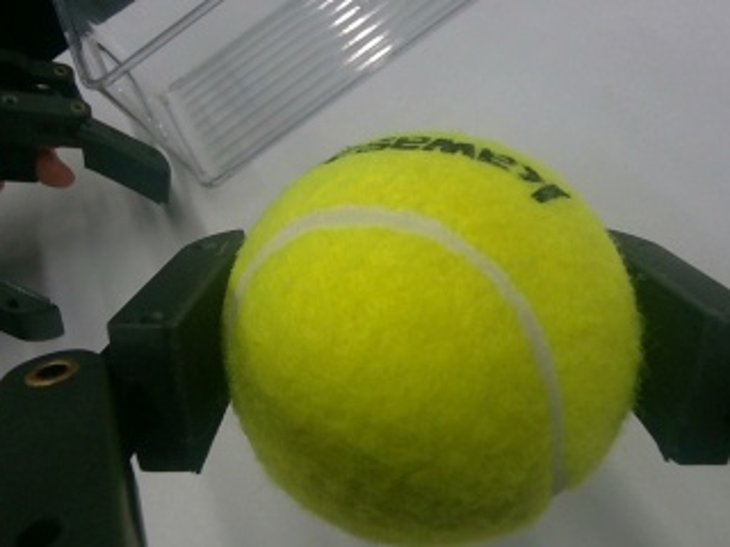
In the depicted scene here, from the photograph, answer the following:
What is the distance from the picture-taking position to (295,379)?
66mm

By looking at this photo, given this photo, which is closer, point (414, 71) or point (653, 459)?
point (653, 459)

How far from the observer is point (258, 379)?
7.0cm

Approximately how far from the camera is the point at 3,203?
319 millimetres

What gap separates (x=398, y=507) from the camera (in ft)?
0.22

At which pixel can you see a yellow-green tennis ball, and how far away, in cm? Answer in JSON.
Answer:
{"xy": [434, 343], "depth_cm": 6.1}

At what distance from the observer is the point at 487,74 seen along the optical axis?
224 mm

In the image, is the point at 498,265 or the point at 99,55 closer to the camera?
the point at 498,265

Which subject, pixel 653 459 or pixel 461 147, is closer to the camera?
pixel 461 147

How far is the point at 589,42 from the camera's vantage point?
211 mm

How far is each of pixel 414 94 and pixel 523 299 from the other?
0.634ft

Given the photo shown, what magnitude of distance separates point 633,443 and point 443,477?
108 millimetres

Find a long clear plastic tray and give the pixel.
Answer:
(249,69)

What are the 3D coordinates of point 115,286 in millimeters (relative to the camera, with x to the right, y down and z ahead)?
(-124, 6, 251)

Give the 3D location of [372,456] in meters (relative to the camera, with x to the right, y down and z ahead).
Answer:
(0.001, 0.024, 0.064)

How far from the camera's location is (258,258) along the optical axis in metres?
0.07

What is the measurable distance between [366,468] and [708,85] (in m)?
0.20

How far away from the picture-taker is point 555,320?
6.4 cm
